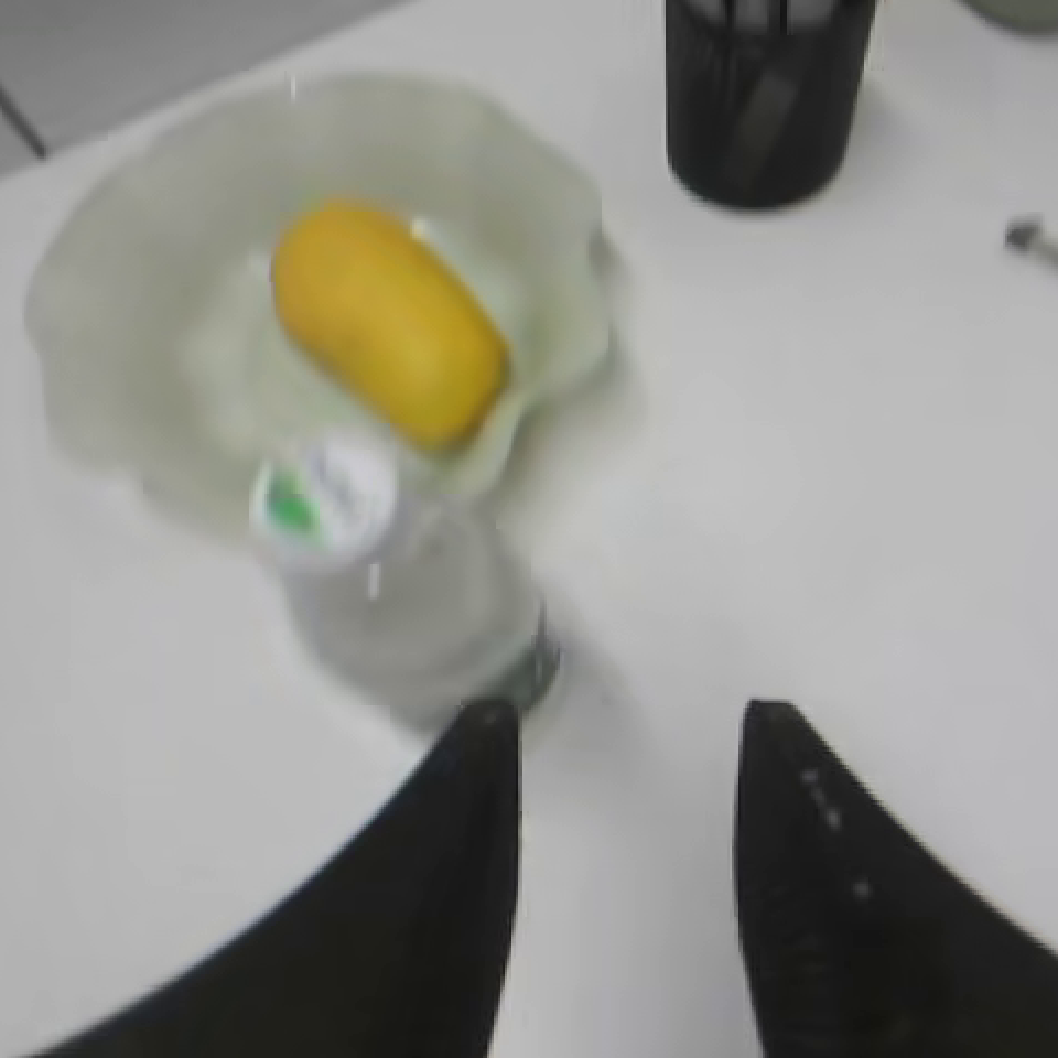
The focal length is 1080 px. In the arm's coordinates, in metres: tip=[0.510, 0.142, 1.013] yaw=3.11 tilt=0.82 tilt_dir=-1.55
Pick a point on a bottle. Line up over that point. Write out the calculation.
Bottle: pixel (413, 600)
Where the gripper would land: (652, 939)
Offset right in the picture ~ -0.052 m
Offset up in the picture ~ 0.064 m
Picture right, in the arm's axes = (cos(yaw), sin(yaw)) = (cos(3.11), sin(3.11)) = (-1.000, 0.032)
Picture up, in the arm's axes = (-sin(yaw), cos(yaw)) = (-0.032, -1.000)
Move = offset right * picture right + offset up * picture up = -0.052 * (-1.000, 0.032) + 0.064 * (-0.032, -1.000) = (0.050, -0.066) m
Target = tip + move = (0.510, 0.142) + (0.050, -0.066) = (0.560, 0.076) m
Distance to move = sqrt(0.050**2 + (-0.066)**2) = 0.083 m
Lined up already (within 0.02 m)? 0.083 >= 0.02, so no
